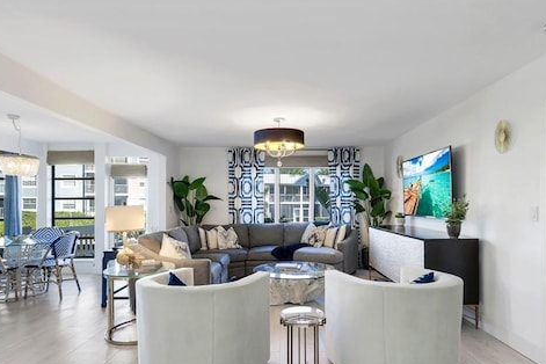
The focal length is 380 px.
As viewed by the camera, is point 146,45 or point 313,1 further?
point 146,45

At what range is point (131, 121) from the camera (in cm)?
494

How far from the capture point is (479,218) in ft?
12.0

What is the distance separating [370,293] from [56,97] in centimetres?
317

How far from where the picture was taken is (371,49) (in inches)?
107

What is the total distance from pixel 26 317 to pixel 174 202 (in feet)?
10.4

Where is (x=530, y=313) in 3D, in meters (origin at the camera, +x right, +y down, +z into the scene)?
(2.02, 1.04, 2.85)

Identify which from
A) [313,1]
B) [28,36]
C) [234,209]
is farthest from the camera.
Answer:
[234,209]

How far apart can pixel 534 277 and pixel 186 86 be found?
131 inches

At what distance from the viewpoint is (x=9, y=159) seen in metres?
4.96

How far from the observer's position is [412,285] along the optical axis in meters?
2.15

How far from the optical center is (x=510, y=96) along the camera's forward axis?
3.21 meters

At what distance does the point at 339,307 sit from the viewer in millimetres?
2509

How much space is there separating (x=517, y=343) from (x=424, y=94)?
7.86 ft

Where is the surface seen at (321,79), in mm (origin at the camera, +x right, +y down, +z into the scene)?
(426, -882, 3331)

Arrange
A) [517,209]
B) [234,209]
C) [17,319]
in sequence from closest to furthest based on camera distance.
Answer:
[517,209], [17,319], [234,209]

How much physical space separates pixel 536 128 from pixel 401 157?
10.1 feet

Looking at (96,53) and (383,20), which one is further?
(96,53)

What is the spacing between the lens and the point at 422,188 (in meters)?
4.85

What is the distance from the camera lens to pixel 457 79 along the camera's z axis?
11.0 feet

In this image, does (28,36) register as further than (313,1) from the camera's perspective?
Yes

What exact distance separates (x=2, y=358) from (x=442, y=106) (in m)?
4.77

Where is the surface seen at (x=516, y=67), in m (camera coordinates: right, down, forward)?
(1.95, -0.91, 3.05)
